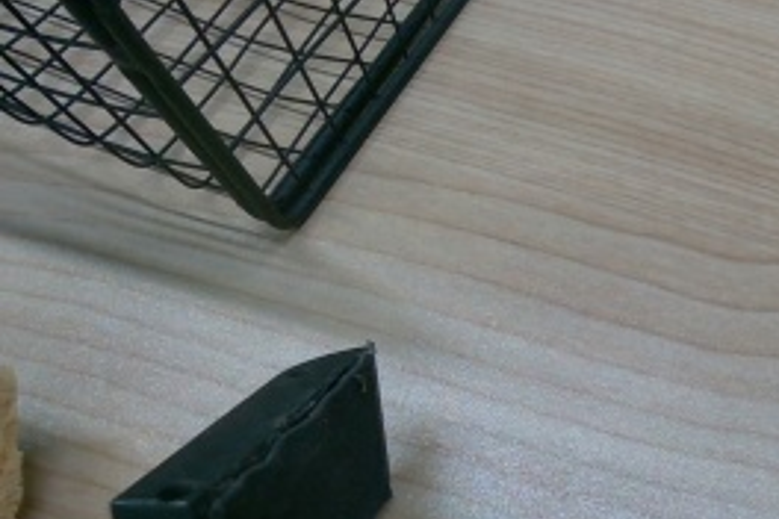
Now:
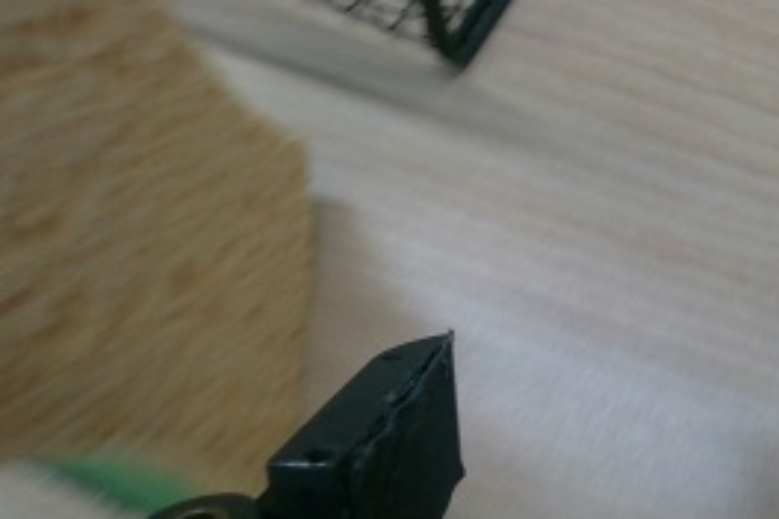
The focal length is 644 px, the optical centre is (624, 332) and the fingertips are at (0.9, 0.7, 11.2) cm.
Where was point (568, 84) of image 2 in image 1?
[439, 238]
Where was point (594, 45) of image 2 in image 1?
[477, 183]
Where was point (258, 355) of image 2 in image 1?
out of view
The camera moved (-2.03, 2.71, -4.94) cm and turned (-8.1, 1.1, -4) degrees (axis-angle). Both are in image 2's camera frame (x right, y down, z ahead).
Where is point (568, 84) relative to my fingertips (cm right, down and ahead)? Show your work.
Match in image 1: (439, 238)
Lens distortion: small
With the camera's turn undone = (439, 238) rotated by (8.1, -1.1, 4) degrees = (430, 128)
Parallax in x = 430 - 568 = -138 px
Pixels from centre = 430 - 624 = -194 px
Depth = (focal length · move right - pixels from centre · move ahead) / parallax = (644 · (-2.03) - (-194) · (-4.94)) / (-138) = (-1307.32 - 958.36) / (-138) = -2265.68 / (-138) = 16.4 cm
Right of the camera = (x - centre x) · depth / focal length = (568 - 624) · 16.4 / 644 = -1.4 cm
Down from the camera = (y - centre y) · depth / focal length = (84 - 332) · 16.4 / 644 = -6.3 cm
Offset = (right, down, depth) - fingertips = (-1.4, -6.3, 16.4) - (0.9, 0.7, 11.2) = (-2.3, -7.0, 5.2) cm
Would the fingertips close on that exact spot? no
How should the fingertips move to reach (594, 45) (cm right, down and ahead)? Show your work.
Match in image 1: (477, 183)
Lens distortion: small
With the camera's turn undone = (477, 183) rotated by (8.1, -1.1, 4) degrees = (471, 71)
Parallax in x = 471 - 594 = -123 px
Pixels from centre = 471 - 624 = -153 px
Depth = (focal length · move right - pixels from centre · move ahead) / parallax = (644 · (-2.03) - (-153) · (-4.94)) / (-123) = (-1307.32 - 755.82) / (-123) = -2063.14 / (-123) = 16.8 cm
Right of the camera = (x - centre x) · depth / focal length = (594 - 624) · 16.8 / 644 = -0.8 cm
Down from the camera = (y - centre y) · depth / focal length = (45 - 332) · 16.8 / 644 = -7.5 cm
Offset = (right, down, depth) - fingertips = (-0.8, -7.5, 16.8) - (0.9, 0.7, 11.2) = (-1.7, -8.2, 5.6) cm
Would the fingertips close on that exact spot? no
